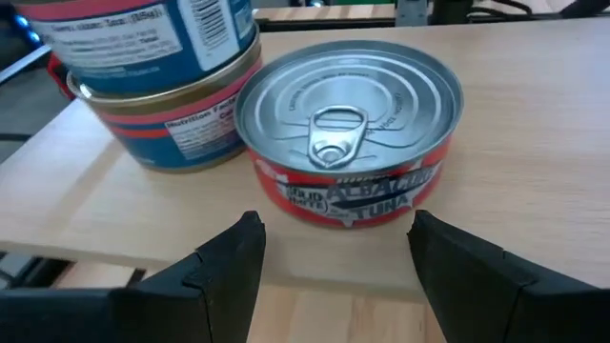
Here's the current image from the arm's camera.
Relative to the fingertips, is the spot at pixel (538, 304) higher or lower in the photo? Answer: lower
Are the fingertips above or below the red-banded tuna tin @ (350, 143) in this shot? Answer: below
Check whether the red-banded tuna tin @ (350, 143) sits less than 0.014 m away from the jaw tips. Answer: no
